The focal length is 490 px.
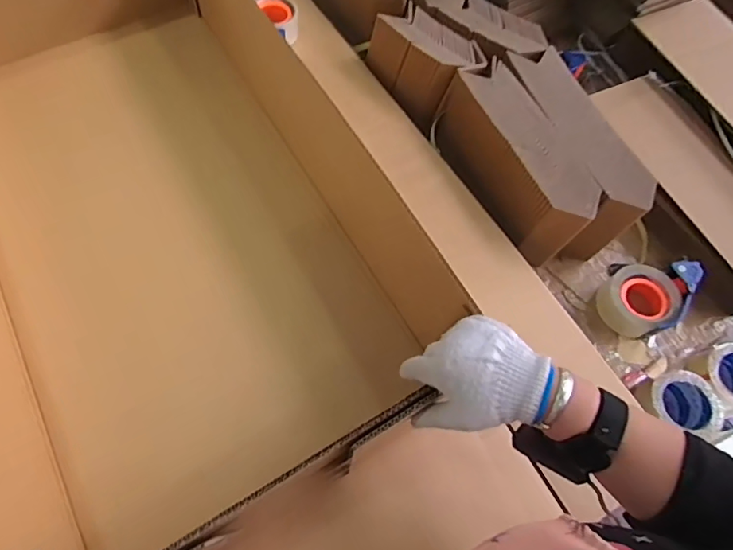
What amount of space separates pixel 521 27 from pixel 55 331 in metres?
0.91

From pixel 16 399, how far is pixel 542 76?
924 mm

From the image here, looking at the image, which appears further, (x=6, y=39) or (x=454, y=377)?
(x=6, y=39)

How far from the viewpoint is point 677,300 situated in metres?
0.84

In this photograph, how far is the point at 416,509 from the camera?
1.923 feet

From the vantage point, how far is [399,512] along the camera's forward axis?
58.3 cm

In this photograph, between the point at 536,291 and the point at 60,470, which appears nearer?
the point at 60,470

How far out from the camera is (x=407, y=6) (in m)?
0.91

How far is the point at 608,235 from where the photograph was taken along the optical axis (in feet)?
2.75

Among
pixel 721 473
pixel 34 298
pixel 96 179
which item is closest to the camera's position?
pixel 721 473

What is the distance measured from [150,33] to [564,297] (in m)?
0.88

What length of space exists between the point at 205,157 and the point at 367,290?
0.34 m

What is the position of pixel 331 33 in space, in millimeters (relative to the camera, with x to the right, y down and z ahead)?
(-70, -472, 952)

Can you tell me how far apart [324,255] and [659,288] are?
56.8 cm

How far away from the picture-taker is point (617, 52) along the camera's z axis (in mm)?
1141

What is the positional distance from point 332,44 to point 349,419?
0.70m

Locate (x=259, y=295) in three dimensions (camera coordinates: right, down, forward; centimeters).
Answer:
(-15.5, 3.0, 69.7)

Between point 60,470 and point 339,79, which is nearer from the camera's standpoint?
point 60,470

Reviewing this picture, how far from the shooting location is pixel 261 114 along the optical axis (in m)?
0.82

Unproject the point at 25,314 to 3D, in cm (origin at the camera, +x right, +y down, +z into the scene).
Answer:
(-46.5, 5.3, 63.2)

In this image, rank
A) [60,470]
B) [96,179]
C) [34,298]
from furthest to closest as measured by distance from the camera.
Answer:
[96,179] → [34,298] → [60,470]

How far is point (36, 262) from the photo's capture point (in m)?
0.66

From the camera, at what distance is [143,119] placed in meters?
0.78
